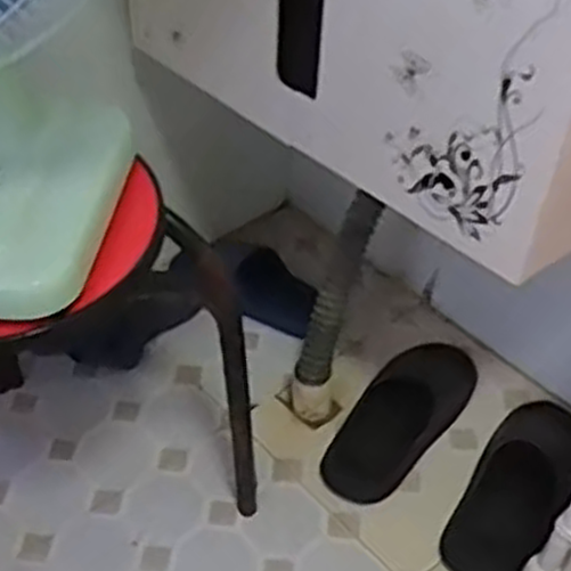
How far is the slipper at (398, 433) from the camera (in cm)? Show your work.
Opposite edges: (458, 347), (334, 493)
Real size across the view ≈ 23.0 cm
Apparent size = √((458 − 334)² + (493 − 347)²) = 192 px
Focal length ≈ 890 px
Distance = focal length × real size / apparent size = 890 × 23.0 / 192 = 106.6 cm
